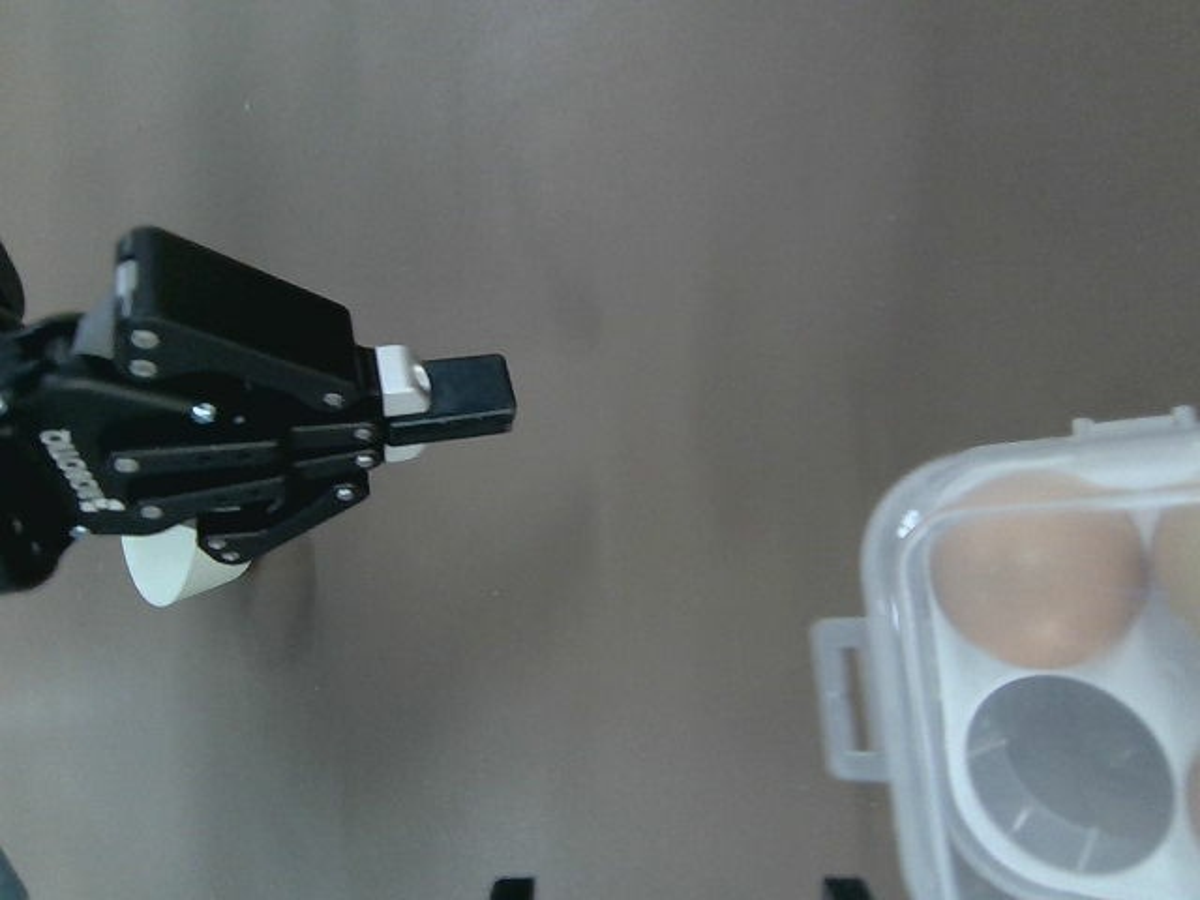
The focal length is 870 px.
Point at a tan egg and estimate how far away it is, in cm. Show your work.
Location: (1039, 585)
Edges: (997, 657), (1084, 483)
Size in pixels = sqrt((1084 - 997)**2 + (657 - 483)**2) = 195 px
Physical size ~ 4.5 cm
Distance from the camera = focal length * physical size / size in pixels = 870 * 4.5 / 195 = 20.1 cm
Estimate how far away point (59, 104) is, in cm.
75.7
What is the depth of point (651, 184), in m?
0.304
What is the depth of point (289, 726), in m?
0.497
